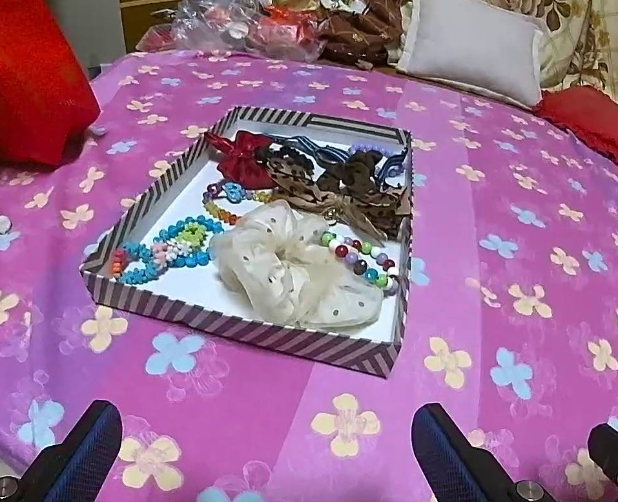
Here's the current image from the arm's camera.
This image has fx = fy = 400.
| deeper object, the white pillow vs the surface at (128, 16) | the surface at (128, 16) |
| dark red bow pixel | (245, 151) |
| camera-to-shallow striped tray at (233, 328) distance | 24.4 cm |
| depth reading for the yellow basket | not in the image |
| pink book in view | no |
